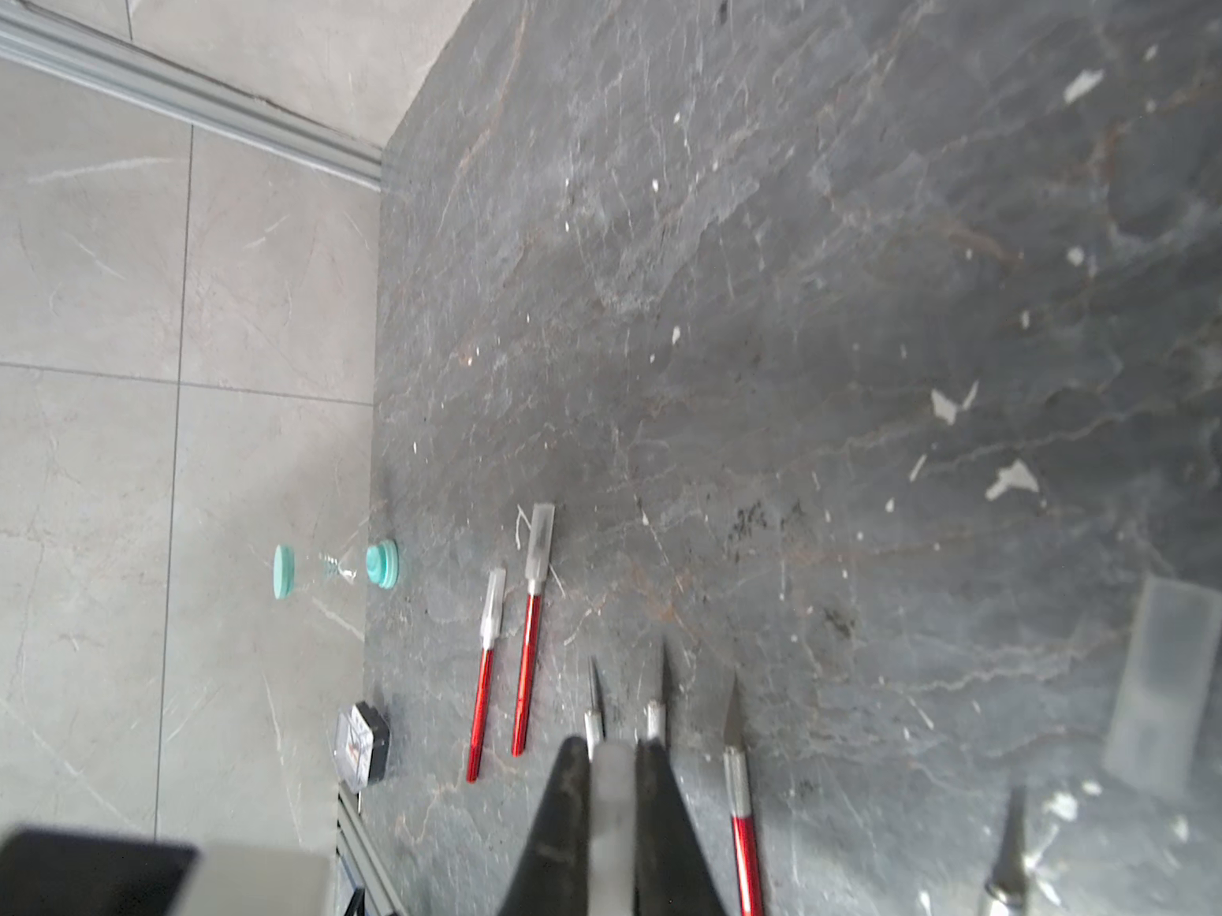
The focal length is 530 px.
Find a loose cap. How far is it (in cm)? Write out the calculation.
Pixel: (1163, 684)
Endpoints: (1140, 791), (1188, 582)
Span in pixels = sqrt((1188 - 1140)^2 + (791 - 582)^2) = 214 px
Actual span ≈ 4.4 cm
Distance = focal length * actual span / span in pixels = 530 * 4.4 / 214 = 10.9 cm
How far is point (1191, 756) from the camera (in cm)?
11.1
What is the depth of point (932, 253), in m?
0.153
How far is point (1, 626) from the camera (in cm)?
47.7
